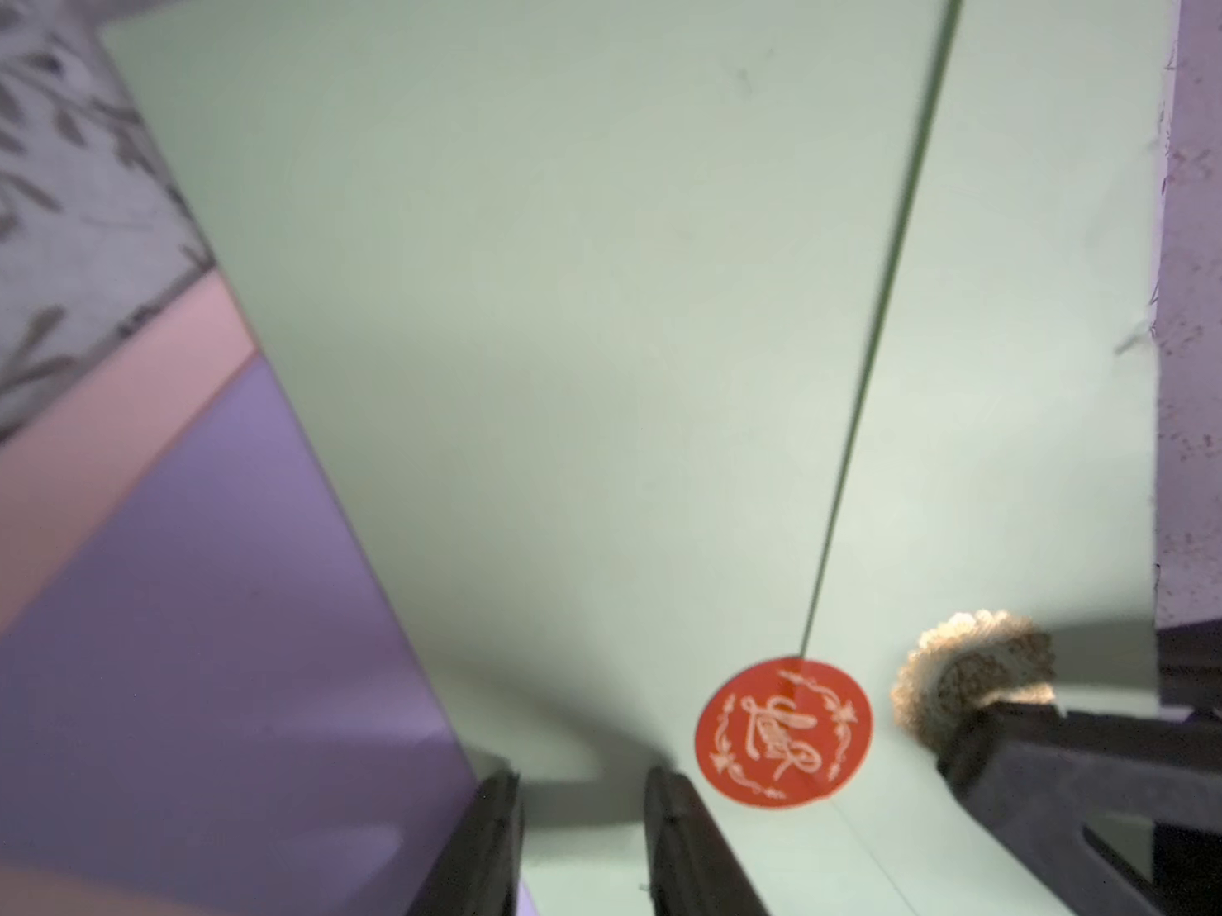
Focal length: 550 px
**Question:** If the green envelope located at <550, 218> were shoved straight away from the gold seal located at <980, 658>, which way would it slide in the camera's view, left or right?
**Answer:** left

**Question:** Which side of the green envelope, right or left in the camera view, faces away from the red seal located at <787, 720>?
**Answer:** left

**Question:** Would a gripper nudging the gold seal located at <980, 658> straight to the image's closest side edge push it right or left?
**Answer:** right

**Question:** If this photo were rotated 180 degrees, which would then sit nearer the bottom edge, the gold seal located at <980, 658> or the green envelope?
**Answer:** the green envelope

